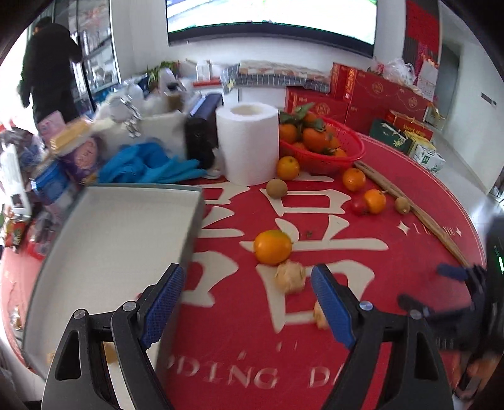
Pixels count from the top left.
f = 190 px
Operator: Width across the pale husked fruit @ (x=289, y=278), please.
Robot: It measures about 0.028 metres.
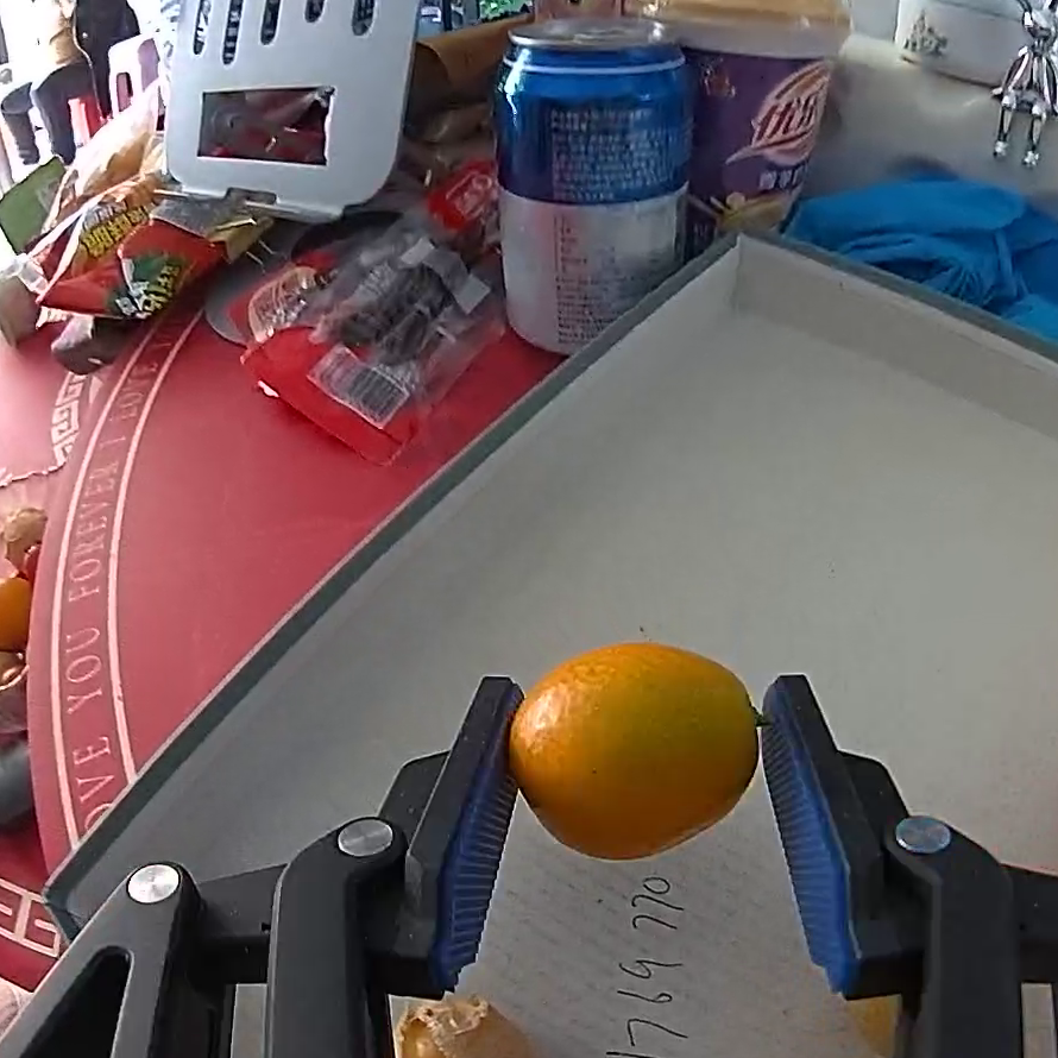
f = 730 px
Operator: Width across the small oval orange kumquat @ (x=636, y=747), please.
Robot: It measures about 0.036 metres.
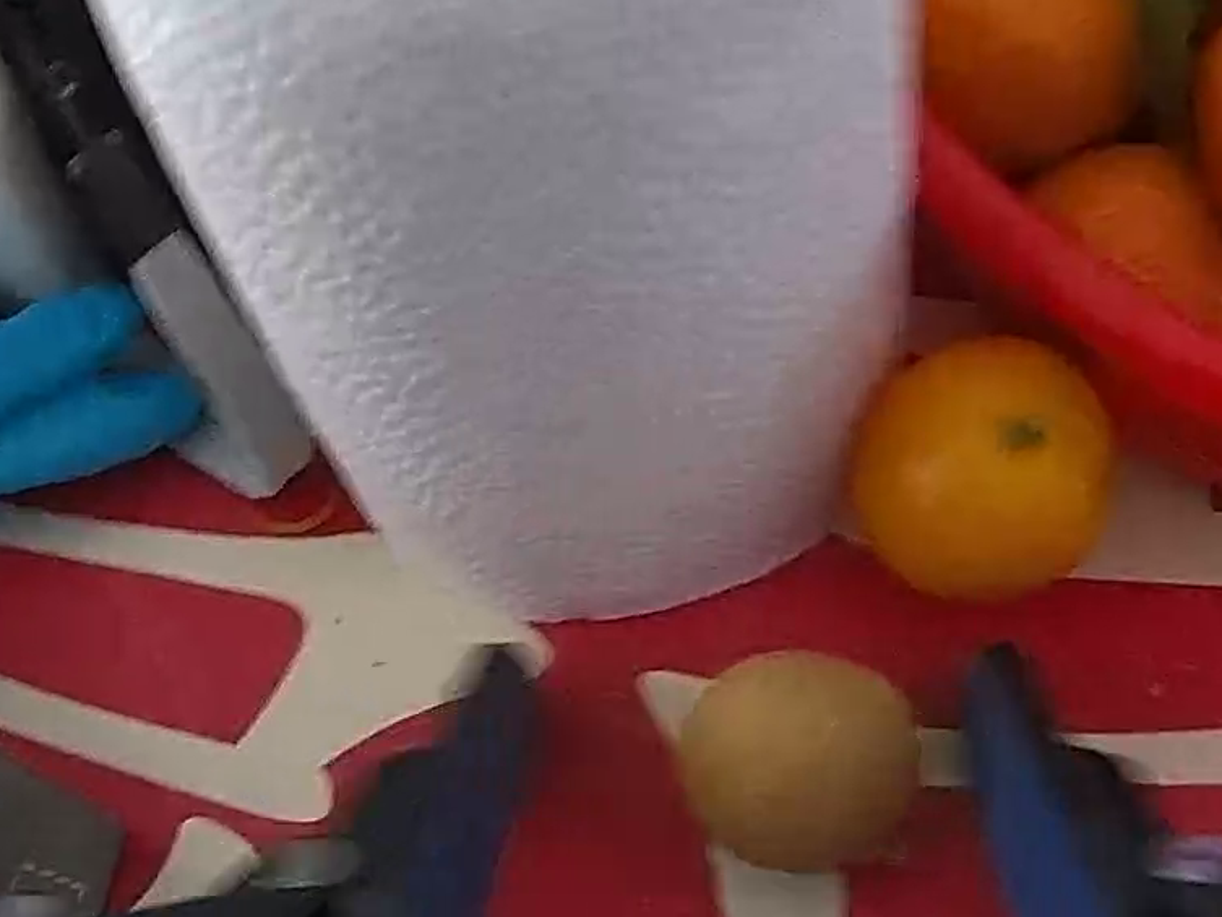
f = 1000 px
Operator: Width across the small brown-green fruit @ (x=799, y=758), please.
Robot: It measures about 0.027 metres.
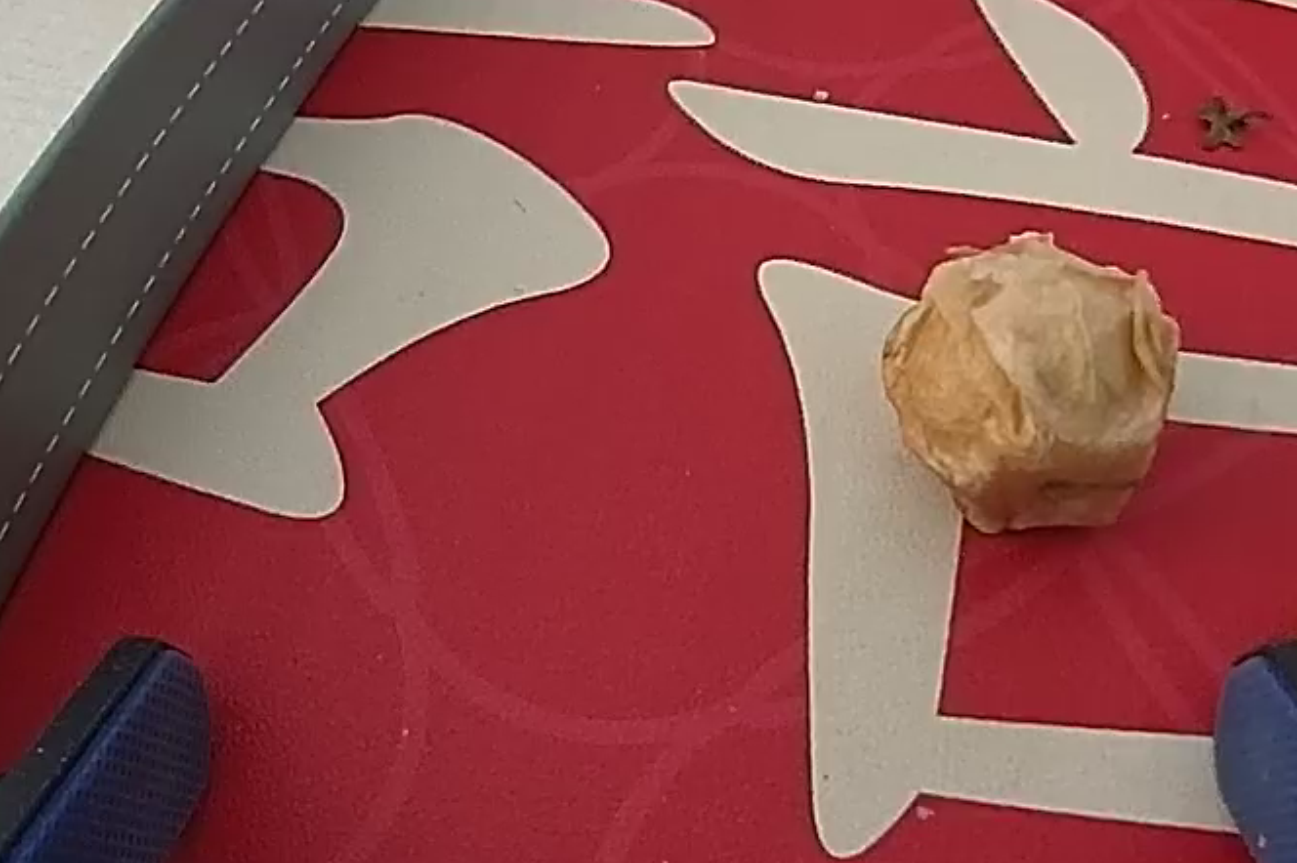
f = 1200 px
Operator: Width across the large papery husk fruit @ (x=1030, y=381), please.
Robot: It measures about 0.029 metres.
